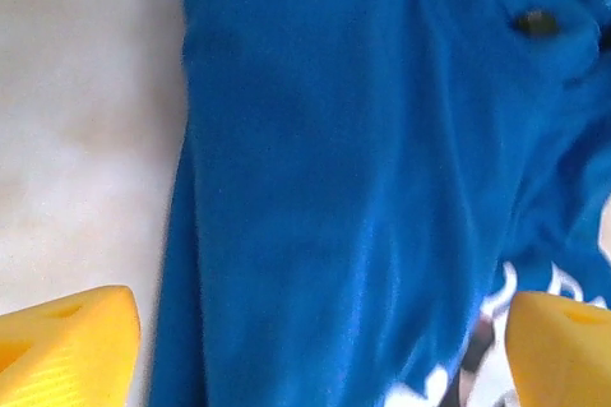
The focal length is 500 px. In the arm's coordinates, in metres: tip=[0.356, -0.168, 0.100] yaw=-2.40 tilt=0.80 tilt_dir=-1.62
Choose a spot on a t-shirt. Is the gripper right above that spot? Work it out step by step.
T-shirt: at (424, 105)
Going straight down, the gripper lands at: (173, 255)
Offset right in the image ~ 0.083 m
Offset up in the image ~ 0.052 m
Image right, in the arm's axes = (cos(yaw), sin(yaw)) = (cos(-2.40), sin(-2.40)) = (-0.737, -0.675)
Image up, in the arm's axes = (-sin(yaw), cos(yaw)) = (0.675, -0.737)
Move = offset right * image right + offset up * image up = 0.083 * (-0.737, -0.675) + 0.052 * (0.675, -0.737) = (-0.026, -0.094) m
Goal = tip + move = (0.356, -0.168) + (-0.026, -0.094) = (0.330, -0.262) m
Length of the move = sqrt((-0.026)**2 + (-0.094)**2) = 0.098 m
Lined up (within 0.02 m)? 0.098 >= 0.02, so no
